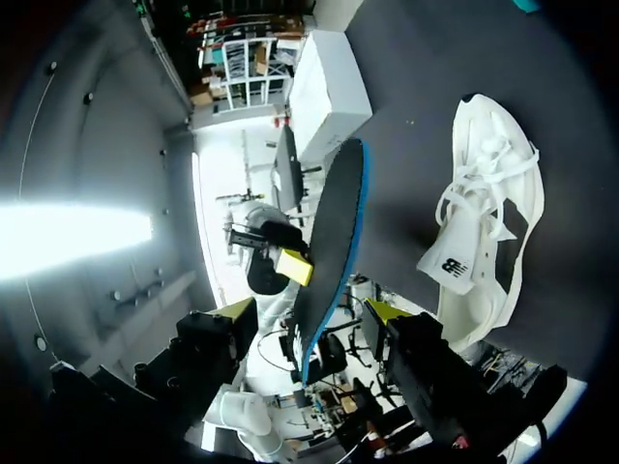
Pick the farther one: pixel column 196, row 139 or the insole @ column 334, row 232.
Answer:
Pixel column 196, row 139.
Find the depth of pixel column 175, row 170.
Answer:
Approximately 399 centimetres.
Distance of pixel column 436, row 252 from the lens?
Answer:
Approximately 14 centimetres.
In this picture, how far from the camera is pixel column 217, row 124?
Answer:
Approximately 408 centimetres.
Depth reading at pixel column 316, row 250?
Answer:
Approximately 19 centimetres.
